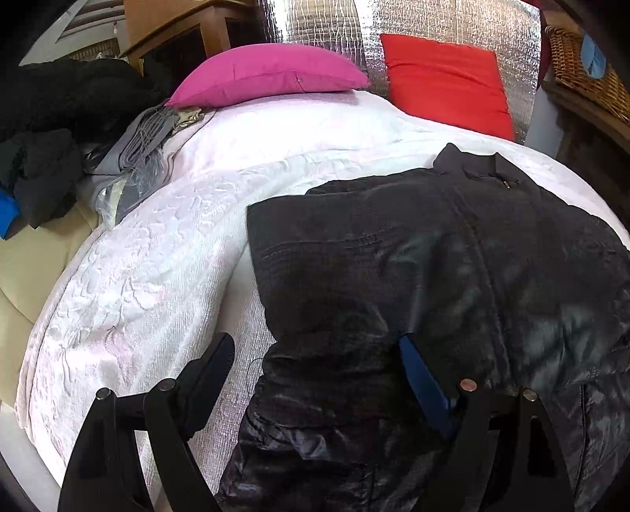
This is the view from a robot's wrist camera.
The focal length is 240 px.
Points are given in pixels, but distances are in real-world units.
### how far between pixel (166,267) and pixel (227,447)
around 18.2 centimetres

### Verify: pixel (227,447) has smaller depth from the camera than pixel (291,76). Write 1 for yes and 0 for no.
1

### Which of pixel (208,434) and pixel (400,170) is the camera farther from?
pixel (400,170)

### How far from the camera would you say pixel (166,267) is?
around 21.6 centimetres

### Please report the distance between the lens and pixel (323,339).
around 10.7 centimetres

